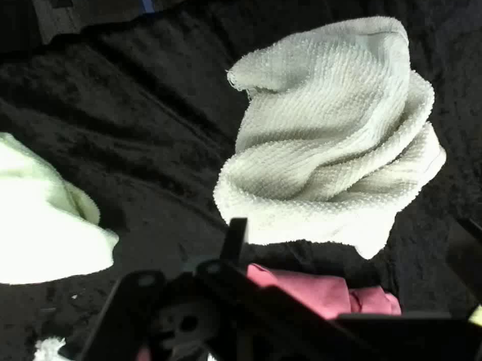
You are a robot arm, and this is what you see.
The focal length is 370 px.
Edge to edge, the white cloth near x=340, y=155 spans 18 cm.
